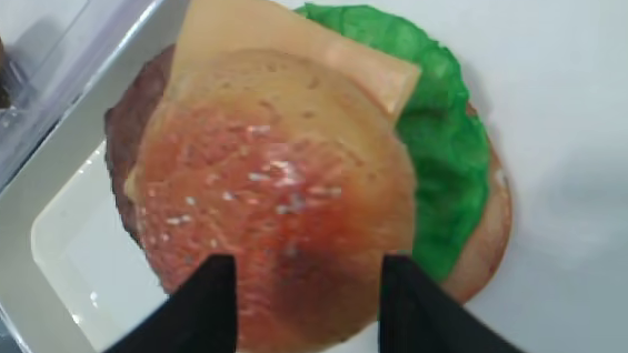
Measured from the fingertips, the cheese slice at [245, 23] is 0.093 meters away.
Measured from the fingertips, the seeded top bun at [278, 235] is 0.014 meters away.
